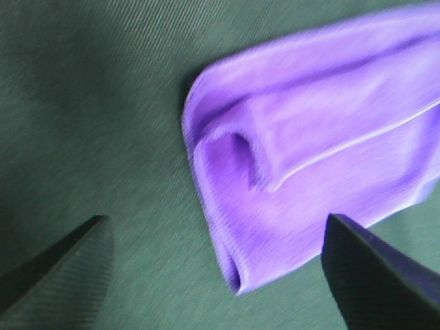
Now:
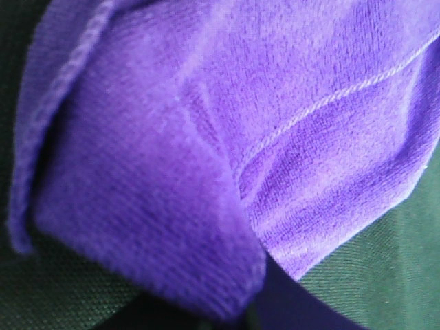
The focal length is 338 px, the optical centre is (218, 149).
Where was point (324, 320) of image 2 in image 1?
on the gripper
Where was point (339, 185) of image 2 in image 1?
[355, 194]
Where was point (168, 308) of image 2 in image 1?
on the gripper
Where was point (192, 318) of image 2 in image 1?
on the gripper
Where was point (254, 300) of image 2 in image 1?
on the gripper
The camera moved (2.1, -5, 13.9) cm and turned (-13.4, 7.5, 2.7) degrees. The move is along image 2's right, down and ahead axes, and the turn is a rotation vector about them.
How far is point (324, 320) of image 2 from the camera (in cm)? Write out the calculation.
Same point in image 1: it moves with the camera, so can't triangulate
Depth ~ 6.1 cm
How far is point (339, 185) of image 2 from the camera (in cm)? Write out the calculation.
Same point in image 1: (355, 194)
Lens distortion: small
Without the rotation = (355, 194) rotated by (13.4, -7.5, -2.7) degrees = (306, 109)
Disparity in y = 109 - 185 = -76 px
Pixels from centre = 109 - 149 = -40 px
Depth = (focal length * move down - pixels from centre * move ahead) / disparity = (338 * (-5) - (-40) * 13.9) / (-76) = (-1690 - (-556)) / (-76) = -1134 / (-76) = 14.9 cm
